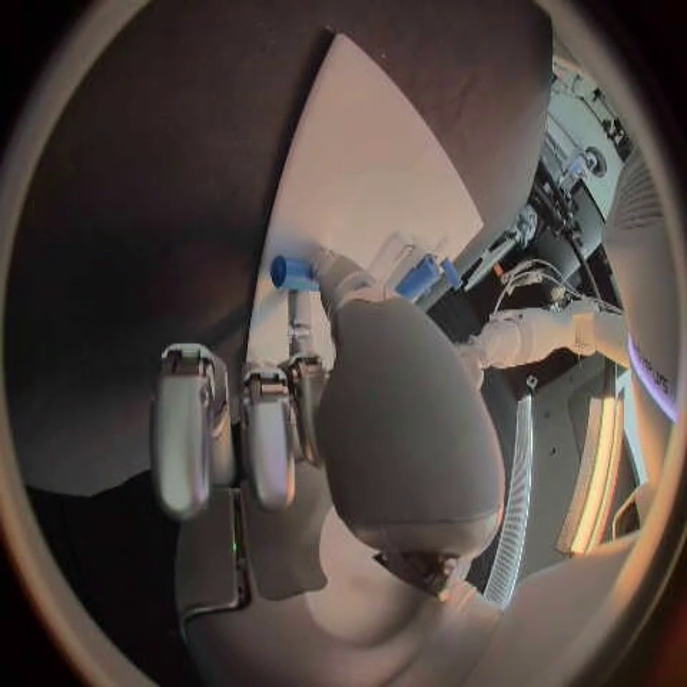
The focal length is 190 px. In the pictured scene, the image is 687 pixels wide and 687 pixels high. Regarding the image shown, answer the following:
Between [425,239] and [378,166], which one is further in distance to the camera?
[425,239]

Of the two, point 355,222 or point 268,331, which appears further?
point 268,331

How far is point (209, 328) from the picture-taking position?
11.3cm

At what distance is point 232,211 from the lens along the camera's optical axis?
0.070m

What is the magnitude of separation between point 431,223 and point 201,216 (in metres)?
0.195

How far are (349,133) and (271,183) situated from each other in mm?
40

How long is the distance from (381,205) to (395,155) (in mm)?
30

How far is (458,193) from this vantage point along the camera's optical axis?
151mm

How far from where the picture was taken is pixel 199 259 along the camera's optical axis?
0.075 metres

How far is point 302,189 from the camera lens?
0.258 feet

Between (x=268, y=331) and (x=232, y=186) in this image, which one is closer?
(x=232, y=186)

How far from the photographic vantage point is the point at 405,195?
0.387ft

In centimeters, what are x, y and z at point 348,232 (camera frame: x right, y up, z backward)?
(0.7, 5.8, -11.9)

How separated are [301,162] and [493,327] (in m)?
0.508

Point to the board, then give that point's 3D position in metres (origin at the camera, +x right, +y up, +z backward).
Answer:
[375, 172], at (0.021, 0.077, -0.091)

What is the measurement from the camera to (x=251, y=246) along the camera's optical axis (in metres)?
0.090

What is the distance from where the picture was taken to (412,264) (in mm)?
177

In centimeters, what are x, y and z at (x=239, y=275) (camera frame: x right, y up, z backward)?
(-5.6, 3.1, -9.9)
